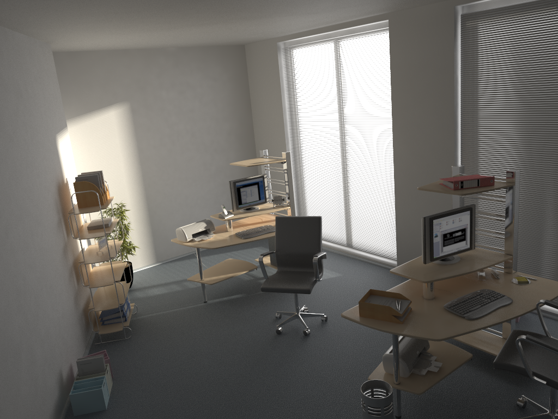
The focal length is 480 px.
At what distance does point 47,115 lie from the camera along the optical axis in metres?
4.57

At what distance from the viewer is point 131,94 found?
21.2 feet

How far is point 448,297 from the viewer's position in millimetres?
3577

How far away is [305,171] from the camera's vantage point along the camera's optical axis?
7.24 meters

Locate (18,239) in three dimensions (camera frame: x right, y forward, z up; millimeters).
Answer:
(-1853, 3441, -215)

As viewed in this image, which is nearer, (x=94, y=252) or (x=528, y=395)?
(x=528, y=395)

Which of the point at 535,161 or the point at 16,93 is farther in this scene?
the point at 535,161

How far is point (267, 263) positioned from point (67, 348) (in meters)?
2.73

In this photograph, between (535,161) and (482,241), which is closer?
(535,161)

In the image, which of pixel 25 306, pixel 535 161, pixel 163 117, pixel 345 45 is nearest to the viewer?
pixel 25 306

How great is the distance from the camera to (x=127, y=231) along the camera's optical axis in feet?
20.5

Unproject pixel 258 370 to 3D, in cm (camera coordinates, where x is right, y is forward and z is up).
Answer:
(-18, 418, -139)

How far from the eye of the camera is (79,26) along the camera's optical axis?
13.3ft

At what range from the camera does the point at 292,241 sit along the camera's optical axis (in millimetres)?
4917

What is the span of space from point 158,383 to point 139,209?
317cm

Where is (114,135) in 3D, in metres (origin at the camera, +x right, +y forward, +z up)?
(-2.18, 6.40, 0.99)

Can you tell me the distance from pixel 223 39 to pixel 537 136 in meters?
3.89

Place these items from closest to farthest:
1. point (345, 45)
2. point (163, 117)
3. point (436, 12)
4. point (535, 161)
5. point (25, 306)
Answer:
point (25, 306), point (535, 161), point (436, 12), point (345, 45), point (163, 117)

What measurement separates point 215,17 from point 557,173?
11.0 ft

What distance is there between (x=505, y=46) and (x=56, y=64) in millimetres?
4987

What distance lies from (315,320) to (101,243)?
7.64 ft

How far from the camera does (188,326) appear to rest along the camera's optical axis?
508 centimetres

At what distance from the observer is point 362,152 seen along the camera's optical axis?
6.26 meters
